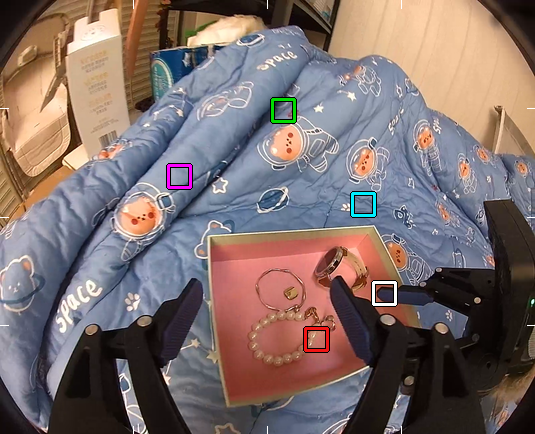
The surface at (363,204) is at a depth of 0.319 metres.
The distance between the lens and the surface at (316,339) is 0.181 metres.
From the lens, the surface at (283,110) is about 0.290 metres away.
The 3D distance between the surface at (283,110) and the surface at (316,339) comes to 0.319 metres.
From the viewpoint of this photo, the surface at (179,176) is 0.201 metres away.
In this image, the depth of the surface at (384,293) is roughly 0.168 metres.
